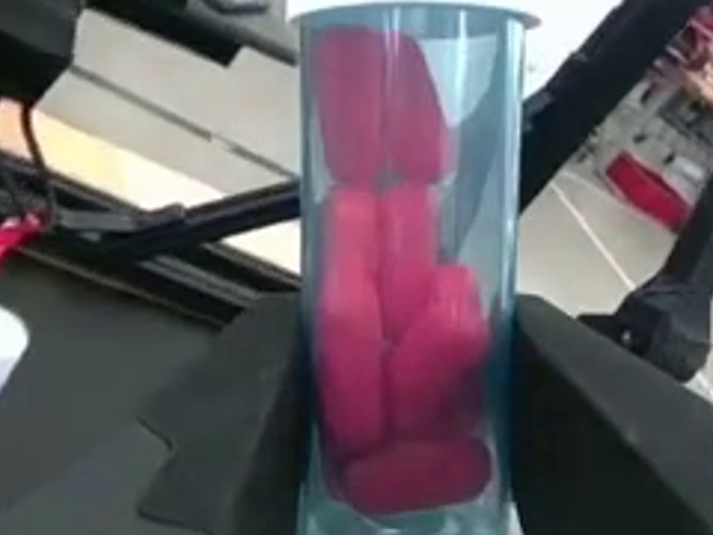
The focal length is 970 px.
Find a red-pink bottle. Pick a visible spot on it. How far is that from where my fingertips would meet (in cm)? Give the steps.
Where the fingertips would meet: pixel (404, 337), depth ≈ 11.0 cm
Red-pink bottle: pixel (396, 307), depth ≈ 9.4 cm
Ahead = object depth − fingertip depth = 9.4 − 11.0 = -1.6 cm
Right of the fingertips ≈ -0.2 cm
Down from the fingertips ≈ -0.6 cm
Straight-line distance = √(ahead² + right² + down²) = √((-1.6)² + (-0.2)² + (-0.6)²) = 1.7 cm
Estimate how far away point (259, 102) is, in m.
3.68
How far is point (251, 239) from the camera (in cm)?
80.2
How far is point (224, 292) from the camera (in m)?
0.69
